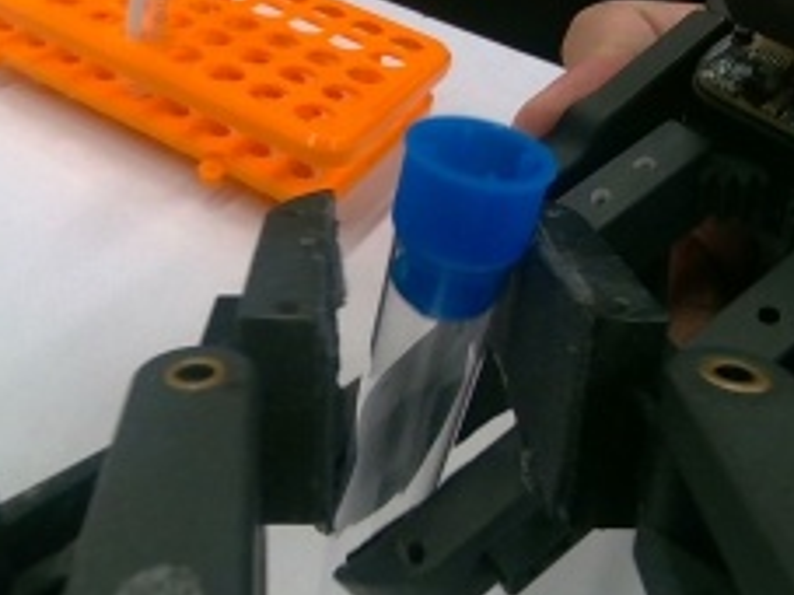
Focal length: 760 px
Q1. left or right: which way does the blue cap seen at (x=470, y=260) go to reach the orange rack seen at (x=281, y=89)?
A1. left

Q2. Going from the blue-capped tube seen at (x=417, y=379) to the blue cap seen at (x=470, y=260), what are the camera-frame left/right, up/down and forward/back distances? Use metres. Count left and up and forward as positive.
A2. [-0.005, 0.017, -0.014]

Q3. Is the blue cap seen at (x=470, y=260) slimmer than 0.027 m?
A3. Yep

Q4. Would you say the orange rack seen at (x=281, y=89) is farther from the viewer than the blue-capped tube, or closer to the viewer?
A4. farther

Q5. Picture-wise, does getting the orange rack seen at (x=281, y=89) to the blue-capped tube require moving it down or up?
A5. down

